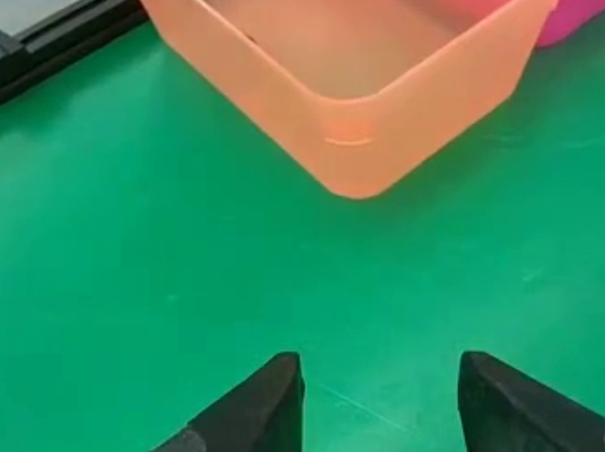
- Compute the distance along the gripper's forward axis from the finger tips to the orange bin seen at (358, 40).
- 24.1 cm
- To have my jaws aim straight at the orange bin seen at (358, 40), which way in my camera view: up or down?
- Up
